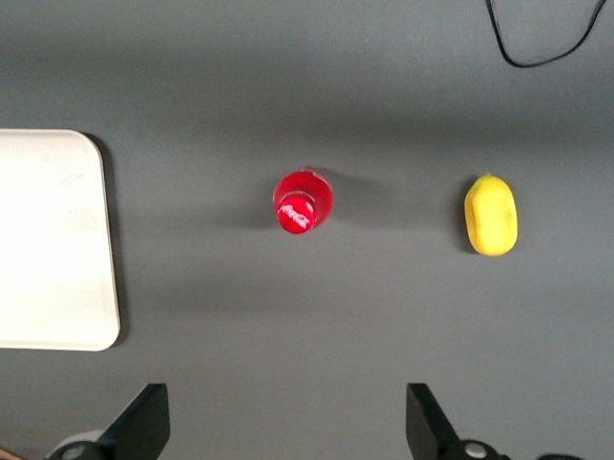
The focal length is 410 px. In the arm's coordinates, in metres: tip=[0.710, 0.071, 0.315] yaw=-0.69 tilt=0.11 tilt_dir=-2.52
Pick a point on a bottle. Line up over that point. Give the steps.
Bottle: at (301, 196)
Where the gripper would land: (308, 235)
Offset right in the image ≈ 0.002 m
Offset up in the image ≈ 0.061 m
Image right, in the arm's axes = (cos(yaw), sin(yaw)) = (cos(-0.69), sin(-0.69)) = (0.771, -0.637)
Image up, in the arm's axes = (-sin(yaw), cos(yaw)) = (0.637, 0.771)
Move = offset right · image right + offset up · image up = 0.002 · (0.771, -0.637) + 0.061 · (0.637, 0.771) = (0.040, 0.046) m
Target = tip + move = (0.710, 0.071) + (0.040, 0.046) = (0.750, 0.117) m
Distance to move = √(0.040² + 0.046²) = 0.061 m
Already lined up (within 0.02 m)? 0.061 ≥ 0.02, so no
